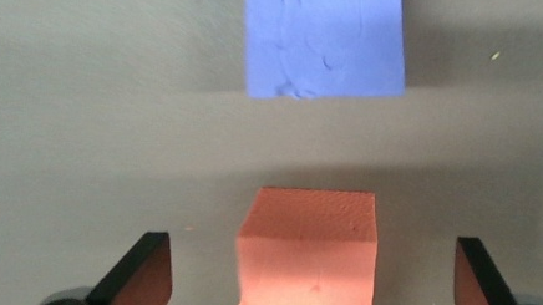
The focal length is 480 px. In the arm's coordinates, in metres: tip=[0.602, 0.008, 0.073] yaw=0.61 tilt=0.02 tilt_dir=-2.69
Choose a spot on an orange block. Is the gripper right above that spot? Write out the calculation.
Orange block: pixel (308, 275)
Where the gripper would land: (322, 216)
Offset right in the picture ≈ -0.005 m
Offset up in the picture ≈ -0.018 m
Picture right, in the arm's axes = (cos(yaw), sin(yaw)) = (cos(0.61), sin(0.61)) = (0.820, 0.573)
Picture up, in the arm's axes = (-sin(yaw), cos(yaw)) = (-0.573, 0.820)
Move = offset right × picture right + offset up × picture up = -0.005 × (0.820, 0.573) + (-0.018) × (-0.573, 0.820) = (0.006, -0.018) m
New position = tip + move = (0.602, 0.008) + (0.006, -0.018) = (0.608, -0.010) m
Distance to move = √(0.006² + (-0.018)²) = 0.019 m
Lined up (within 0.02 m)? 0.019 < 0.02, so yes
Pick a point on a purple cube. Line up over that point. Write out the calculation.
Purple cube: pixel (324, 19)
Where the gripper would land: (322, 216)
Offset right in the picture ≈ 0.004 m
Offset up in the picture ≈ 0.084 m
Picture right, in the arm's axes = (cos(yaw), sin(yaw)) = (cos(0.61), sin(0.61)) = (0.820, 0.573)
Picture up, in the arm's axes = (-sin(yaw), cos(yaw)) = (-0.573, 0.820)
Move = offset right × picture right + offset up × picture up = 0.004 × (0.820, 0.573) + 0.084 × (-0.573, 0.820) = (-0.045, 0.071) m
New position = tip + move = (0.602, 0.008) + (-0.045, 0.071) = (0.557, 0.079) m
Distance to move = √((-0.045)² + 0.071²) = 0.084 m
Lined up already (within 0.02 m)? 0.084 ≥ 0.02, so no
